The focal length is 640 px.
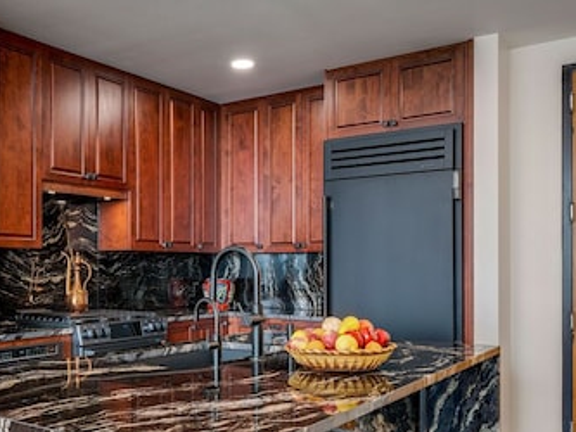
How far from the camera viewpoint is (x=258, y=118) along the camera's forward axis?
487cm

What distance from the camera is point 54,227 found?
4.14 meters

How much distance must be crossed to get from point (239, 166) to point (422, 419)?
2.60 meters

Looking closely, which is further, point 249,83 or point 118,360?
point 249,83

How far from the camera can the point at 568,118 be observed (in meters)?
3.90

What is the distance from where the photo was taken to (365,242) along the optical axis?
403cm

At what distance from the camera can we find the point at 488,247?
12.2 feet

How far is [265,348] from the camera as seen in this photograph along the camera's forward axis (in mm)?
2826

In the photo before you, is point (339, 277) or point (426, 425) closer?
point (426, 425)

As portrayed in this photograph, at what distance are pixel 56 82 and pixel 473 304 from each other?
2.69 metres

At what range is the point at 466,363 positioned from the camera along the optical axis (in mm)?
2281

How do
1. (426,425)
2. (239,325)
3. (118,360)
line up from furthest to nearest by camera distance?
(239,325), (426,425), (118,360)

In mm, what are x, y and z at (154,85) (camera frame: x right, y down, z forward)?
(-927, -898, 4439)

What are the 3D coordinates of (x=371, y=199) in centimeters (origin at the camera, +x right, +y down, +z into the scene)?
(49, -9, 403)

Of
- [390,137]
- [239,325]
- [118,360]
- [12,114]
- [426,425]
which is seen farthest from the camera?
[239,325]

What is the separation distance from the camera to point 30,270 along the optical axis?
394 centimetres

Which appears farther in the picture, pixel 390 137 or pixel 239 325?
pixel 239 325

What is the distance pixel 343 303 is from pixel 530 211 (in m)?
1.20

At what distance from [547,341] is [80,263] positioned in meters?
2.96

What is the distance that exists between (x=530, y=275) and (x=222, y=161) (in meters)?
2.29

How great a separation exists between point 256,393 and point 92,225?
300 centimetres

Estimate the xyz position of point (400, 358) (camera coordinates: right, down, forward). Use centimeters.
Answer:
(40, 52, 237)

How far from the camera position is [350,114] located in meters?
4.17
